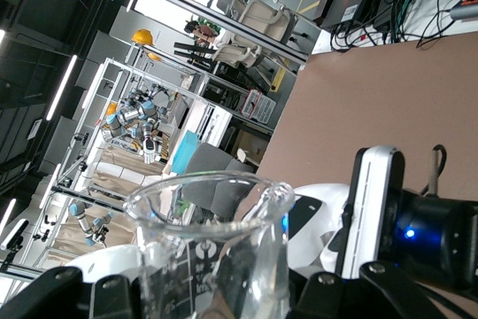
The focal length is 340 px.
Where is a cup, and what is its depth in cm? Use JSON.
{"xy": [212, 229], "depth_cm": 8.8}
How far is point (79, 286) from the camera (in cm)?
9.9
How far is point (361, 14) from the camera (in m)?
1.058
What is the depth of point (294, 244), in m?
0.317
